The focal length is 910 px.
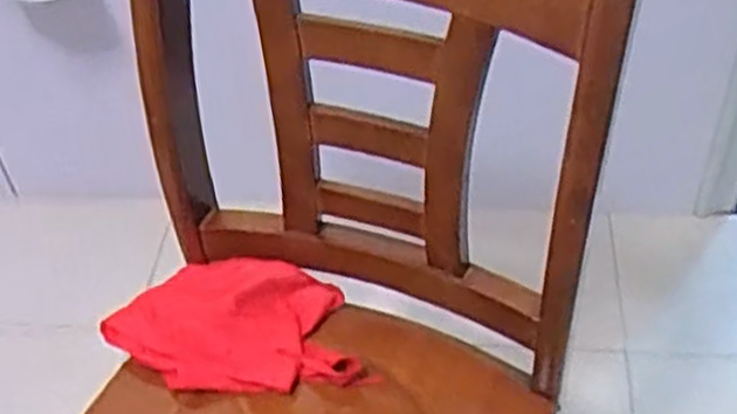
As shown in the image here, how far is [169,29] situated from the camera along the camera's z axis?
0.779m

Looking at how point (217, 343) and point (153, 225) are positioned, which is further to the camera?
point (153, 225)

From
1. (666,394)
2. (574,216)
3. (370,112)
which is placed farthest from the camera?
(666,394)

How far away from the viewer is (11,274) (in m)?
1.840

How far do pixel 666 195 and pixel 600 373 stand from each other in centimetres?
33.3

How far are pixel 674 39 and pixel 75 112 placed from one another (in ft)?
3.369

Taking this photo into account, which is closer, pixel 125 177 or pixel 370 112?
pixel 370 112

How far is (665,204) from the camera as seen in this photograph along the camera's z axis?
1.517 meters

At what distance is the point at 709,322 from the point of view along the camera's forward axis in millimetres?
1409

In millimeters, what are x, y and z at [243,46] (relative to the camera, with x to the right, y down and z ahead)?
(-108, -139, 788)

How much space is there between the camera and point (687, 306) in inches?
56.42

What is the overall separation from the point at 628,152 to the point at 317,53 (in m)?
0.851

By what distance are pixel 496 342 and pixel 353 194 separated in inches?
7.70

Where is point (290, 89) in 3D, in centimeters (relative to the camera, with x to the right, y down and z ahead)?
(-6.9, -10.4, 80.4)

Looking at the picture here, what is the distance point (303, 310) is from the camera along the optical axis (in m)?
0.913

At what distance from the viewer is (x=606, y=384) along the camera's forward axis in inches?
54.07

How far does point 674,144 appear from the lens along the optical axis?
1.449m

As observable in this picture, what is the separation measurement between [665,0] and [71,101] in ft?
3.293

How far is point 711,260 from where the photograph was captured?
4.811 feet

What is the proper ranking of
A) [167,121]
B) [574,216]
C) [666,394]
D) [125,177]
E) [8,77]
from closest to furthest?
[574,216]
[167,121]
[666,394]
[8,77]
[125,177]

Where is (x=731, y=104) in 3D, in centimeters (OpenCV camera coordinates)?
(55.6, -15.7, 139.2)

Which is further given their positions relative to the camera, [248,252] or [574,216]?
[248,252]

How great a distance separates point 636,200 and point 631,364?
11.26 inches
